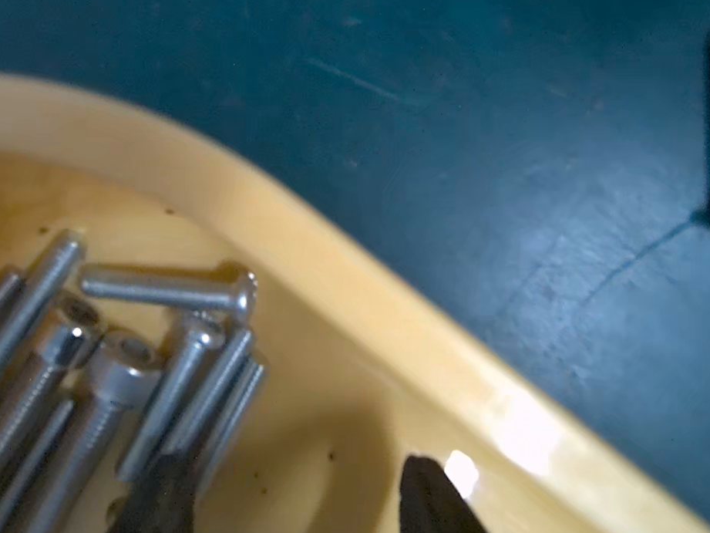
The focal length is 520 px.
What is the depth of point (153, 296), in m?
0.097
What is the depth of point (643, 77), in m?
0.101
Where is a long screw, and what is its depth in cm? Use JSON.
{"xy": [196, 333], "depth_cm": 9.8}
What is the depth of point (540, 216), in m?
0.101
